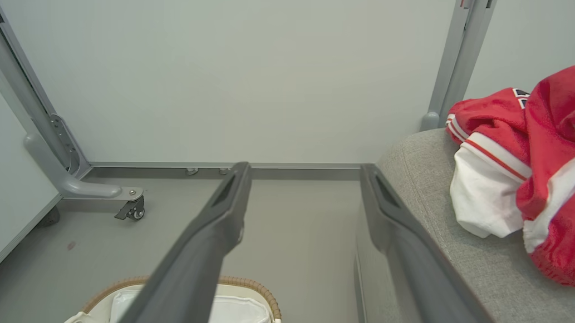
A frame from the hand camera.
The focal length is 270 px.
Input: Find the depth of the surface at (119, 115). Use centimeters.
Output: I'd say 71 centimeters.
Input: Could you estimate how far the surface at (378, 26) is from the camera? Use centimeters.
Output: 54 centimeters, roughly.
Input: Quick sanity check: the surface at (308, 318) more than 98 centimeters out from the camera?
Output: no
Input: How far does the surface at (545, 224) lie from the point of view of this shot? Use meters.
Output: Looks like 0.18 meters.
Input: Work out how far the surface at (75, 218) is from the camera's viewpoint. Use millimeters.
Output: I'd estimate 755 millimeters.
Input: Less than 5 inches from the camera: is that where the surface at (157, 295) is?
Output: yes
